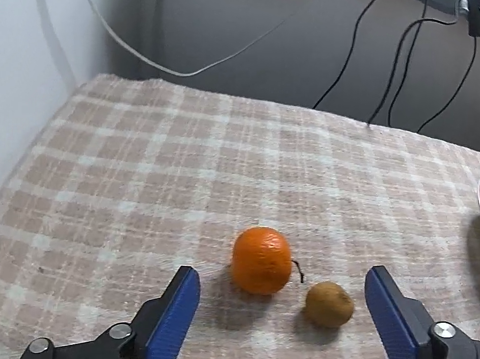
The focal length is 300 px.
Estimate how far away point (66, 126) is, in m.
0.216
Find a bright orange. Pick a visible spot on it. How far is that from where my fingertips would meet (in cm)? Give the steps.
Where the fingertips would meet: at (282, 271), depth ≈ 13.1 cm
Bright orange: at (262, 252), depth ≈ 15.1 cm
Forward = object depth - fingertip depth = 15.1 - 13.1 = 2.0 cm
Right of the fingertips ≈ -1.0 cm
Down from the fingertips ≈ -0.4 cm
Total distance = √(forward² + right² + down²) = √(2.0² + (-1.0)² + (-0.4)²) = 2.3 cm
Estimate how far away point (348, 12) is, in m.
0.368
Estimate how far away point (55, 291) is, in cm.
12.9
